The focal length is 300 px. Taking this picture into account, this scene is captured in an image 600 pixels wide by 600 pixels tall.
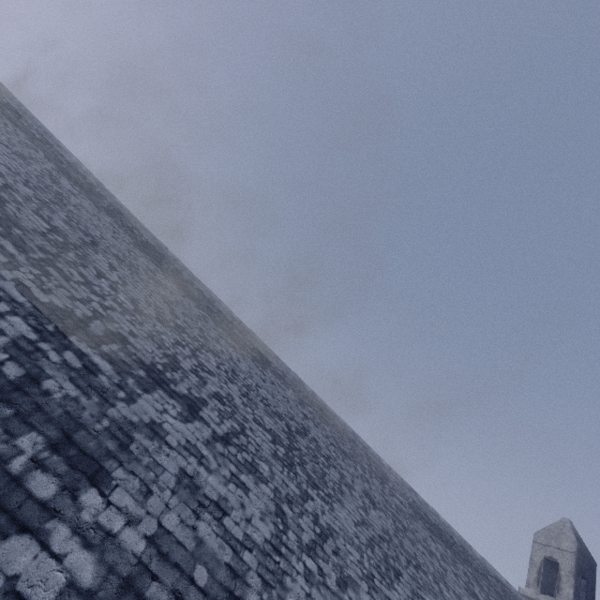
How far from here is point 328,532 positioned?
238 inches

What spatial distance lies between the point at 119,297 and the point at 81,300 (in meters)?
1.04

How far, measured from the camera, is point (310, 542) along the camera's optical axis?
217 inches

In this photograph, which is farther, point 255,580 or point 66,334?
point 66,334

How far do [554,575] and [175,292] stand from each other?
61.9 feet

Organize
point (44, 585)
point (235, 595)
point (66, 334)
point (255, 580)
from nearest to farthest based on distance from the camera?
point (44, 585) → point (235, 595) → point (255, 580) → point (66, 334)

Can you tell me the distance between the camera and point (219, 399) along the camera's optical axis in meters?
6.78

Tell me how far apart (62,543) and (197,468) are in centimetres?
200

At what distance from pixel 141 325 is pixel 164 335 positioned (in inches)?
23.1

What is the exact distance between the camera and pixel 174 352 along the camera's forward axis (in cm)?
692

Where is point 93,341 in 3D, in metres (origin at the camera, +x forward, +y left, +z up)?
(5.34, 3.68, -0.74)

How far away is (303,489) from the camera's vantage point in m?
6.50

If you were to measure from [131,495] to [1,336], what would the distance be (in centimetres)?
285

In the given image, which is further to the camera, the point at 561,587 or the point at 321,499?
the point at 561,587

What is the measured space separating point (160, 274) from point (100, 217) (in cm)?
259

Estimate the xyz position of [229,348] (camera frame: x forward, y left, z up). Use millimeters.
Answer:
(9148, 2158, -1472)

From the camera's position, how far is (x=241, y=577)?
4121 millimetres

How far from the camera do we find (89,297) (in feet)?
20.3

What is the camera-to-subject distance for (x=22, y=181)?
25.1ft

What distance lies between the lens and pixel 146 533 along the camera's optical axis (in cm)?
368

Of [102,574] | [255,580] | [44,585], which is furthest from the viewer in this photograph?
[255,580]

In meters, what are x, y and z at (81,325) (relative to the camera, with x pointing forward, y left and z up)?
(5.41, 3.95, -0.47)

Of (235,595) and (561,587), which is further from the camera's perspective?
(561,587)
